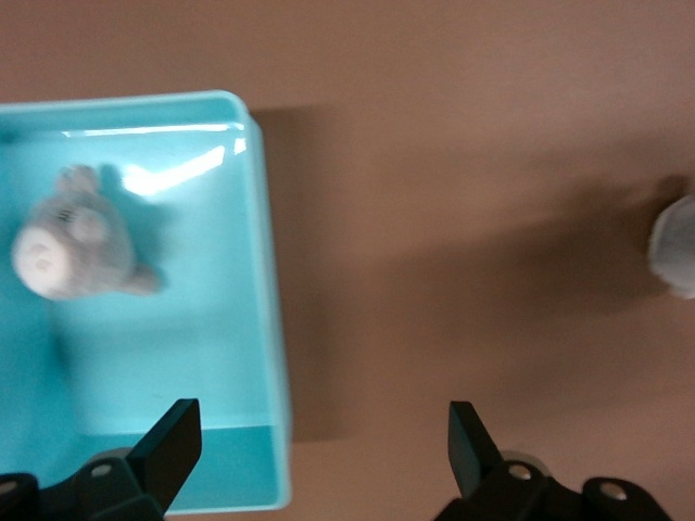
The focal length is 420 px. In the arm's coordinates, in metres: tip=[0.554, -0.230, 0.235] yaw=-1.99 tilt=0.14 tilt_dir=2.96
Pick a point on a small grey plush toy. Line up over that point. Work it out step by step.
Small grey plush toy: pixel (73, 252)
Spot straight below the gripper: (331, 275)
Gap right in the picture ≈ -0.190 m
Gap up in the picture ≈ 0.041 m
Picture right, in the arm's axes = (cos(yaw), sin(yaw)) = (cos(-1.99), sin(-1.99)) = (-0.407, -0.913)
Picture up, in the arm's axes = (-sin(yaw), cos(yaw)) = (0.913, -0.407)
Move = gap right × picture right + gap up × picture up = -0.190 × (-0.407, -0.913) + 0.041 × (0.913, -0.407) = (0.115, 0.157) m
Goal = tip + move = (0.554, -0.230) + (0.115, 0.157) = (0.669, -0.073) m
Distance to move = √(0.115² + 0.157²) = 0.195 m
Lined up to begin with (within 0.02 m)? 0.195 ≥ 0.02, so no
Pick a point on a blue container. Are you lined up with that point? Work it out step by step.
Blue container: pixel (95, 366)
Spot straight below the gripper: (331, 275)
Gap right in the picture ≈ -0.238 m
Gap up in the picture ≈ -0.088 m
Picture right, in the arm's axes = (cos(yaw), sin(yaw)) = (cos(-1.99), sin(-1.99)) = (-0.407, -0.913)
Picture up, in the arm's axes = (-sin(yaw), cos(yaw)) = (0.913, -0.407)
Move = gap right × picture right + gap up × picture up = -0.238 × (-0.407, -0.913) + (-0.088) × (0.913, -0.407) = (0.017, 0.253) m
Goal = tip + move = (0.554, -0.230) + (0.017, 0.253) = (0.571, 0.023) m
Distance to move = √(0.017² + 0.253²) = 0.254 m
Lined up (within 0.02 m)? 0.254 ≥ 0.02, so no
